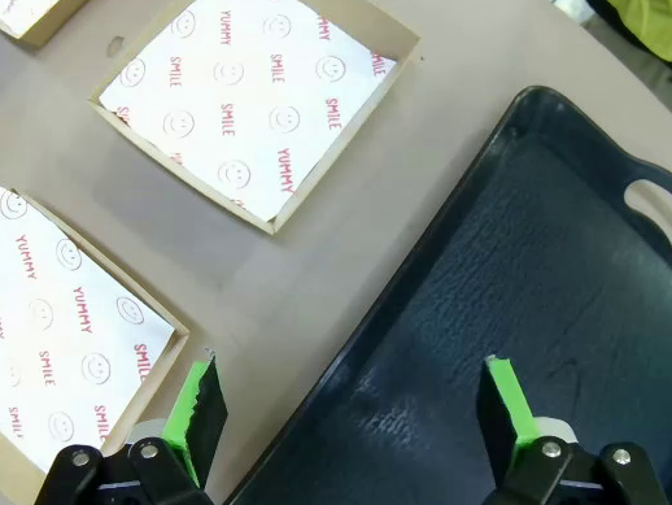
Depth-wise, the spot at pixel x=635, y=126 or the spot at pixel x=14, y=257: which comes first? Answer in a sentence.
The spot at pixel x=14, y=257 is nearer the lens.

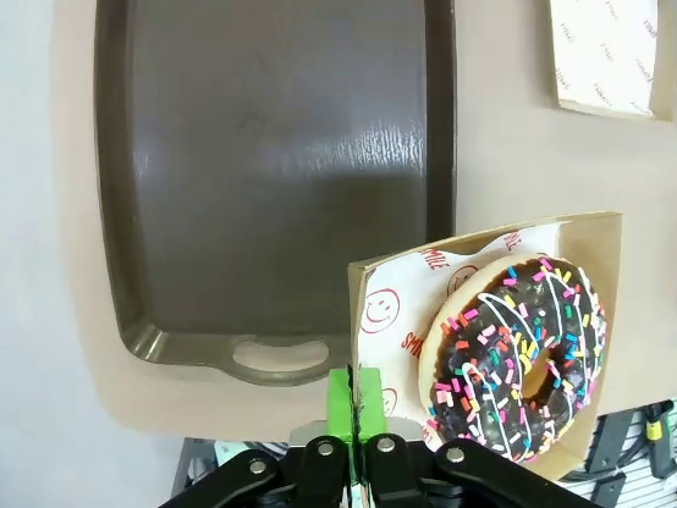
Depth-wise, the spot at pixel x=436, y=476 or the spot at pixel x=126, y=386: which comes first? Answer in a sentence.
The spot at pixel x=436, y=476 is nearer the lens.

